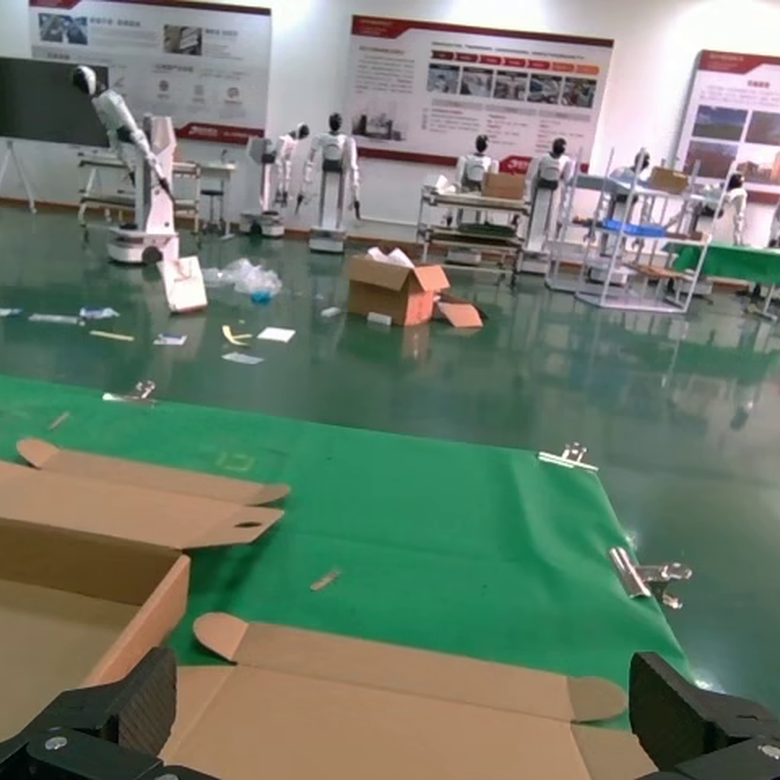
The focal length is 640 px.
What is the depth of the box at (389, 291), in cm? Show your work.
Actual size ≈ 58.9 cm
Edge pixels: (349, 286), (433, 297)
Apparent size = sqrt((433 - 349)^2 + (297 - 286)^2) = 85 px
Distance = focal length * actual size / apparent size = 640 * 58.9 / 85 = 443.5 cm
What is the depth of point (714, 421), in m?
3.351
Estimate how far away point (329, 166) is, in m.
6.716
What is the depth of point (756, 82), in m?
5.968
